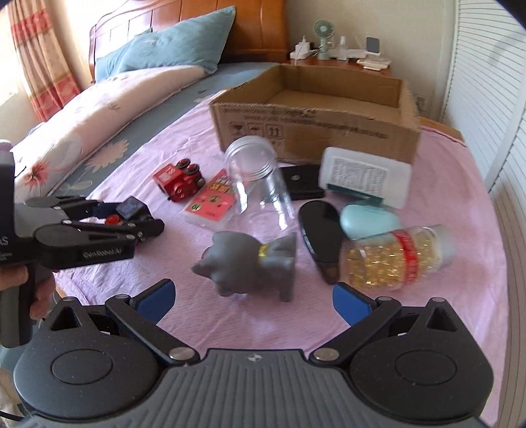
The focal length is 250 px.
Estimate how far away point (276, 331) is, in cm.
17.1
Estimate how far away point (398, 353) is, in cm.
5.1
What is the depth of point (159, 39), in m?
0.93
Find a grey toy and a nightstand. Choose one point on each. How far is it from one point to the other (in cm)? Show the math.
Grey toy: at (240, 265), depth ≈ 17.0 cm
Nightstand: at (357, 66), depth ≈ 84.8 cm
Offset across the image ≈ 87.0 cm
Depth offset = 84.8 − 17.0 = 67.8 cm
Total distance = √(offset across the image² + depth offset²) = √(87.0² + 67.8²) = 110.3 cm
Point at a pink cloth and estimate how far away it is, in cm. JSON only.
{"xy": [448, 194], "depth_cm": 23.6}
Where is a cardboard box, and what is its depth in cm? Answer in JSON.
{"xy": [307, 110], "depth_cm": 23.5}
